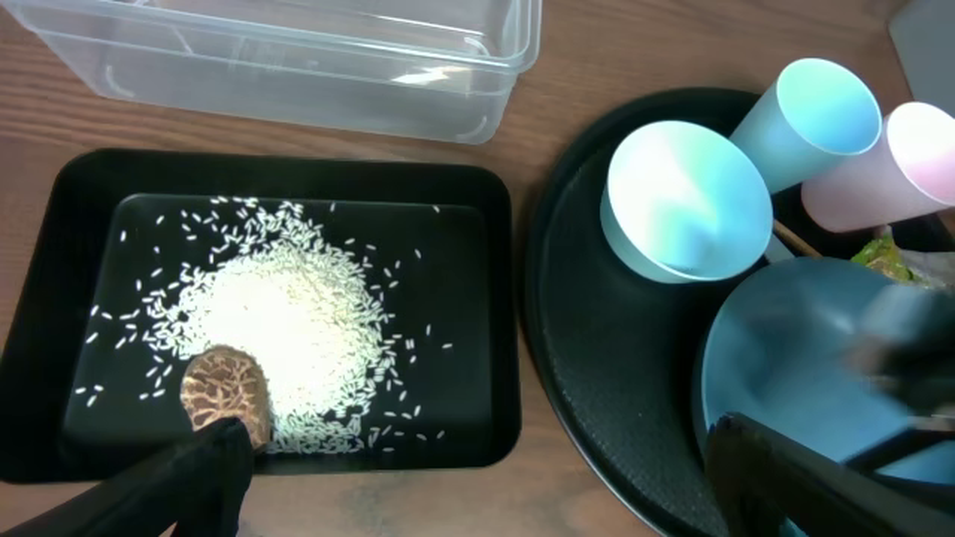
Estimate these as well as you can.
fingertip move to the light-blue cup @ x=813, y=111: 24.5 cm to the right, 2.1 cm up and 29.8 cm forward.
forward distance from the gripper tips along the approach axis to the shallow black tray @ x=121, y=187: 23.3 cm.
left or right from the jaws to the shallow black tray @ x=121, y=187: Left.
